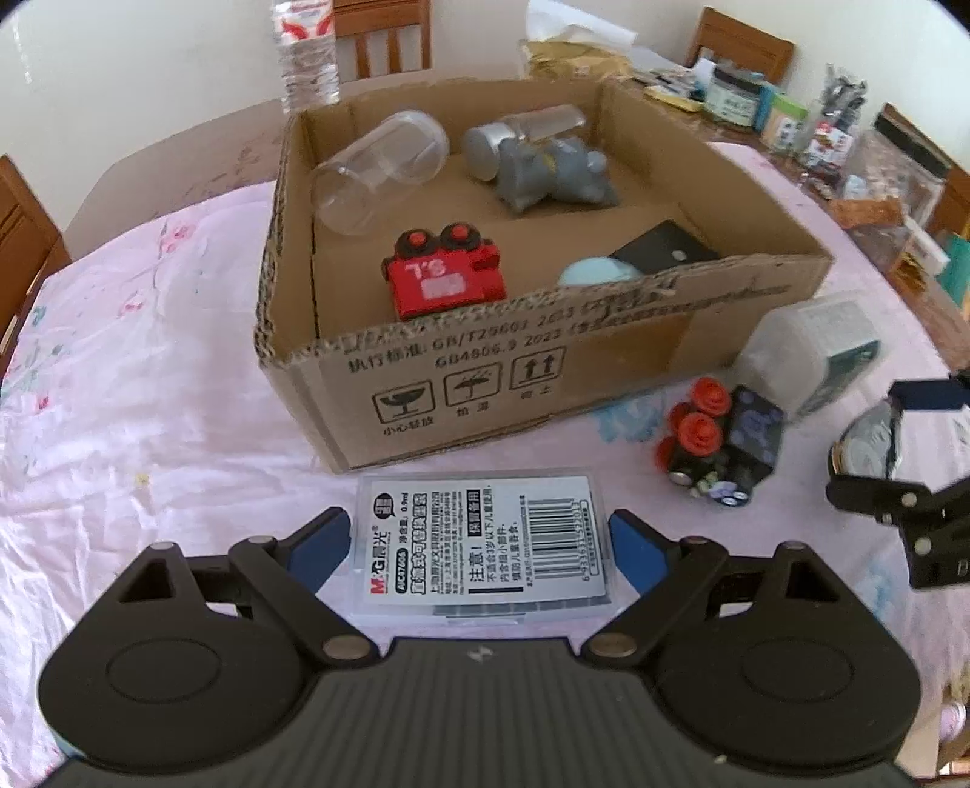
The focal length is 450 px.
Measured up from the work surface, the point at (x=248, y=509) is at 0.0cm.
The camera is 16.6cm above the work surface.
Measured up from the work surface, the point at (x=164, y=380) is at 0.0cm.
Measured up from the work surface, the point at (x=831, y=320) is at 6.3cm.
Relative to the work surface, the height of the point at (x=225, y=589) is 7.7cm.
